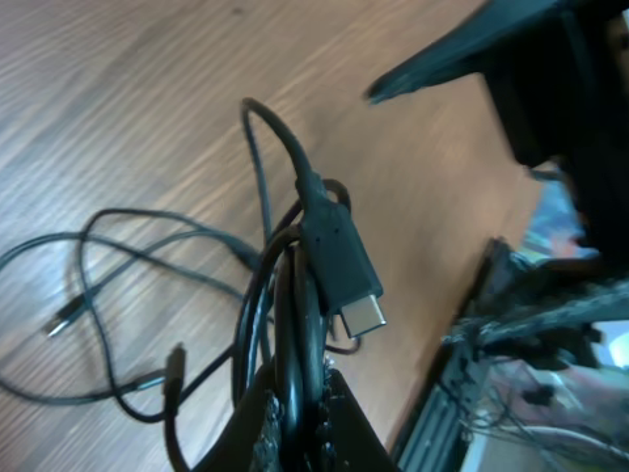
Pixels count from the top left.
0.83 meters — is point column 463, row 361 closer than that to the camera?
yes
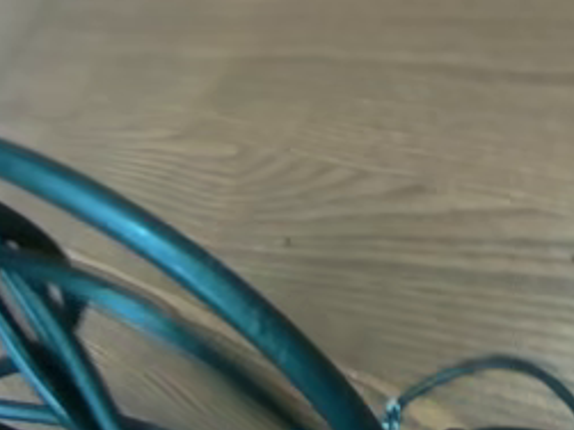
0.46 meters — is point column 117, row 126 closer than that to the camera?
no
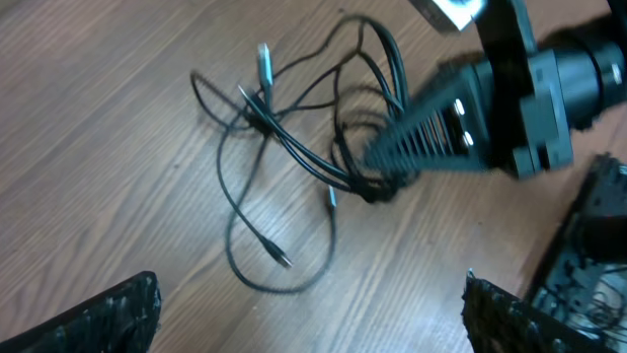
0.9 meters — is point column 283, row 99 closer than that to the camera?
yes
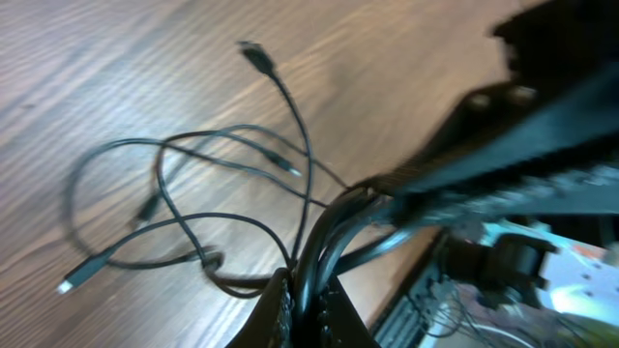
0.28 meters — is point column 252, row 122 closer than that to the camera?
no
